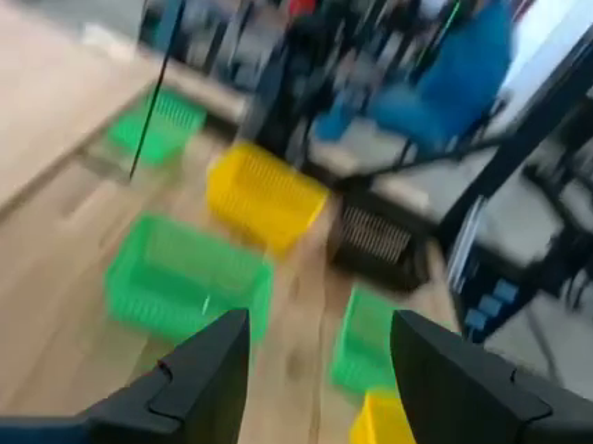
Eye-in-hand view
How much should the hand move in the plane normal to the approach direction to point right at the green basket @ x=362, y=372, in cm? Right 6.6 cm, down 22.1 cm.
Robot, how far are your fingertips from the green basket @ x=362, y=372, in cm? ~37.8 cm.
